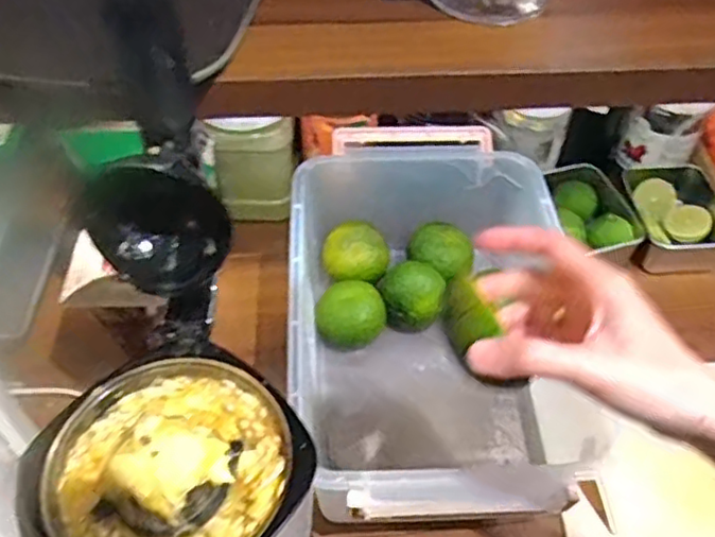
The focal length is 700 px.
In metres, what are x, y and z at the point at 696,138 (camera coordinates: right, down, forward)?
(0.401, -0.154, 0.829)

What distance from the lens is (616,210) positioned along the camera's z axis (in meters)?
0.832

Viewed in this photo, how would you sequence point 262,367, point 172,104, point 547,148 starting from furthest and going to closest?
point 547,148
point 262,367
point 172,104

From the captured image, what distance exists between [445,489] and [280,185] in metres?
0.416

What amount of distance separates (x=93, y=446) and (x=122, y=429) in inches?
0.81

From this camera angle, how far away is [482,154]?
2.467 feet

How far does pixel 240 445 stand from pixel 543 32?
387 mm

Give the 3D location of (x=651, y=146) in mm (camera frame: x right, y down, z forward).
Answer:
(353, -146, 840)

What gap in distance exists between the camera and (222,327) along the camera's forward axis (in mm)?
794

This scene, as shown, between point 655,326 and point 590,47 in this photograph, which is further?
point 590,47

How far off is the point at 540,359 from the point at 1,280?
55.9cm

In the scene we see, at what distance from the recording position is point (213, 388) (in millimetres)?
494

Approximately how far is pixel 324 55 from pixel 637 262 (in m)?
0.461

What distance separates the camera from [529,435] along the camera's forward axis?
65.5 centimetres

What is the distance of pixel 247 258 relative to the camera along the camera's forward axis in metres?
0.857

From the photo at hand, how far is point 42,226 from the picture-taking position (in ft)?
2.256

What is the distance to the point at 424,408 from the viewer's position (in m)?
0.696

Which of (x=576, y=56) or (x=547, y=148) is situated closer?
(x=576, y=56)

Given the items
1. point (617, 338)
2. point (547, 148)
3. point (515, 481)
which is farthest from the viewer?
point (547, 148)

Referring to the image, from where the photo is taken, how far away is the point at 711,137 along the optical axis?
2.751ft

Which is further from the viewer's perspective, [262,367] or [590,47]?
[262,367]

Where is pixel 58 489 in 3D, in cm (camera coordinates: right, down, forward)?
(-18.8, 13.9, 44.1)

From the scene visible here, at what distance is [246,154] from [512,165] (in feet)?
0.950
